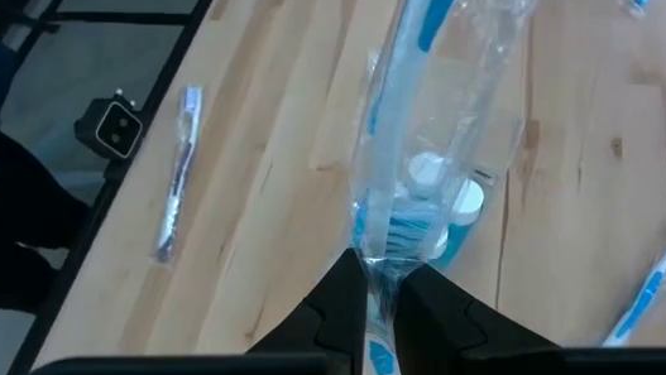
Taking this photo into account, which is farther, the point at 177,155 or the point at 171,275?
the point at 177,155

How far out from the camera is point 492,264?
0.309 meters

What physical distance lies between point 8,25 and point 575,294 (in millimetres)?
2624

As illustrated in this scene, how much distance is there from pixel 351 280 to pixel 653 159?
0.349 meters

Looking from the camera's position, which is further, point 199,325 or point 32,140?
point 32,140

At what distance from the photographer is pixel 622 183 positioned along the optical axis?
1.039 ft

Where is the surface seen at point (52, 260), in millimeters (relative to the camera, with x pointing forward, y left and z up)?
(938, 637, -167)

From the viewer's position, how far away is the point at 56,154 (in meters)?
1.611

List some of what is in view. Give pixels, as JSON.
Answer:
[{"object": "wrapped toothbrush", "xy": [403, 166]}]

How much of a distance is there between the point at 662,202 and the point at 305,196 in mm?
284

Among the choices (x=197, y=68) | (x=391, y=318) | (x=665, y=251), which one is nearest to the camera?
(x=391, y=318)

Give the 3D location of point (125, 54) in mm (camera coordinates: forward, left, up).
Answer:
(1816, 899, 575)

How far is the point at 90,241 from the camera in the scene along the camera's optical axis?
1.291ft

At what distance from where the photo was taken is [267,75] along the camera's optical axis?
1.464 feet

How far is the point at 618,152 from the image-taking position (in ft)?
1.079

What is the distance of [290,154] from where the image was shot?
0.393 m

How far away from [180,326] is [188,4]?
1879 mm

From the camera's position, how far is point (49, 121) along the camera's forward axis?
1713 millimetres
